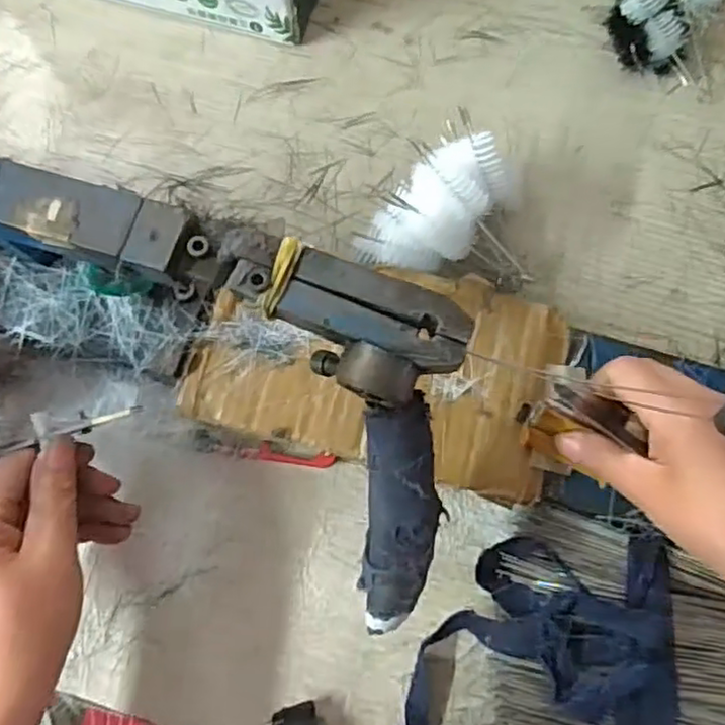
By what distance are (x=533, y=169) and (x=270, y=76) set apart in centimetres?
20.8

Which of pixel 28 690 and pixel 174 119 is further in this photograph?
pixel 174 119

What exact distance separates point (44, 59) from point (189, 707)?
0.455 metres

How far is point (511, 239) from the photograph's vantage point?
443 millimetres

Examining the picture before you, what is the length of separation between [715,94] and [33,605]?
0.541 meters

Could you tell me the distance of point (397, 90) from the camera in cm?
48.3

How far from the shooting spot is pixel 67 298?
1.303ft

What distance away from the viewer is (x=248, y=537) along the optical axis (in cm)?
42.0

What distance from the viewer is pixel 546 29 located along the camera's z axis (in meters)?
0.485

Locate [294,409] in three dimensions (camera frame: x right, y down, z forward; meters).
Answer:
(-0.039, 0.026, 0.388)

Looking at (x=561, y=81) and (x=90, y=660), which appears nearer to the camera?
(x=90, y=660)

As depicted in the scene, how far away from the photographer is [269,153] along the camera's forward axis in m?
0.472

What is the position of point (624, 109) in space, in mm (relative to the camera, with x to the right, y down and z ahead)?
(194, -187, 470)

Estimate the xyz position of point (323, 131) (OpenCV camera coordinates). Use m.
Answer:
(-0.029, -0.168, 0.471)

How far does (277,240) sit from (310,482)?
0.182 metres

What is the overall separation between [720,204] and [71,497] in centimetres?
45.3

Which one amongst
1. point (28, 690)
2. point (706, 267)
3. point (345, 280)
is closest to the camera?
point (345, 280)

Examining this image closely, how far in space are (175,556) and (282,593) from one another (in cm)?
6.9

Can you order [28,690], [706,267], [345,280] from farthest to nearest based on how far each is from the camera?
[706,267] → [28,690] → [345,280]

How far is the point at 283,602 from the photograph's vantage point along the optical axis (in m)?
0.413

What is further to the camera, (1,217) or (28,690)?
(28,690)

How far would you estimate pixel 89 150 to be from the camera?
47.6 cm

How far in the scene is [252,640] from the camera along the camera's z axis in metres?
0.410
